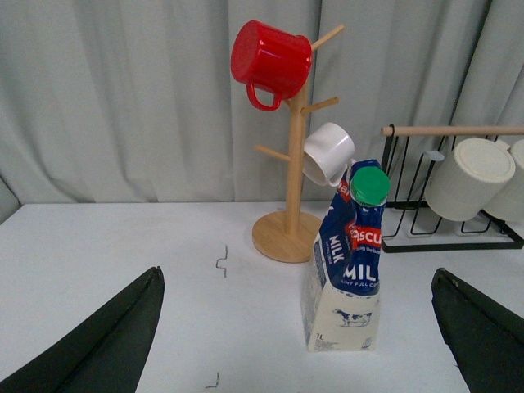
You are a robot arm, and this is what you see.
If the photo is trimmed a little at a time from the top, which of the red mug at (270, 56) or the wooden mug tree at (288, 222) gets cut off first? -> The red mug.
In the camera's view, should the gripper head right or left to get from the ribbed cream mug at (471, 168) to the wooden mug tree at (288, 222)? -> Left.
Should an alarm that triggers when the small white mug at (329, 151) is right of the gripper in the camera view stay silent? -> No.
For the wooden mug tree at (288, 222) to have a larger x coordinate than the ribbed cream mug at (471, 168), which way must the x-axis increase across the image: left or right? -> Left.
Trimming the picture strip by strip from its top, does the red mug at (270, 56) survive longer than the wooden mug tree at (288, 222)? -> No.
